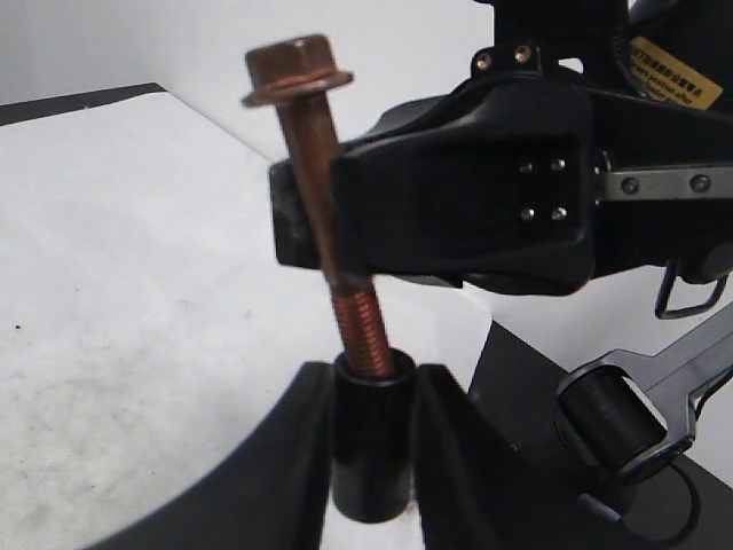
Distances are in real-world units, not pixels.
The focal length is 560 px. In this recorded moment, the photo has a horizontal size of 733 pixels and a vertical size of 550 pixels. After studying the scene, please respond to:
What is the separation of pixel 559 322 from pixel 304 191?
2.539 ft

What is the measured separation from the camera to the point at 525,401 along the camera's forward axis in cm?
70.2

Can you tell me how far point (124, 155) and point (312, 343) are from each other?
0.331 metres

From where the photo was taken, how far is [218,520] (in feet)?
0.207

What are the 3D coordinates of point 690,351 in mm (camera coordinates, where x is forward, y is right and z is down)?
(524, 296, 93)

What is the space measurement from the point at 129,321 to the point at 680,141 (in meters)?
0.466

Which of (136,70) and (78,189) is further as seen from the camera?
(136,70)

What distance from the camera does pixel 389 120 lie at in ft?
0.498

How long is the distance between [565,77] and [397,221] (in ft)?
0.301

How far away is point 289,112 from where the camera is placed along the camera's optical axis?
0.327ft

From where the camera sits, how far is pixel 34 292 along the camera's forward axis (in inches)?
18.66

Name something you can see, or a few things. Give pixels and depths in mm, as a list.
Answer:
- copper-coloured bolt (308, 160): 102 mm
- short black sleeve (372, 465): 110 mm

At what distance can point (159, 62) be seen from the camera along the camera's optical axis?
32.83 inches

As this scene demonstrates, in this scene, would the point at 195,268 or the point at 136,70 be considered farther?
the point at 136,70

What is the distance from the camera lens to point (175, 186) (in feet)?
2.261

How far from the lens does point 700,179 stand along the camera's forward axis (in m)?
0.134

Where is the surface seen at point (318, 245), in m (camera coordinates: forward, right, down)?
(0.105, -0.009, -0.001)

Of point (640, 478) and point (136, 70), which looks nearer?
point (640, 478)
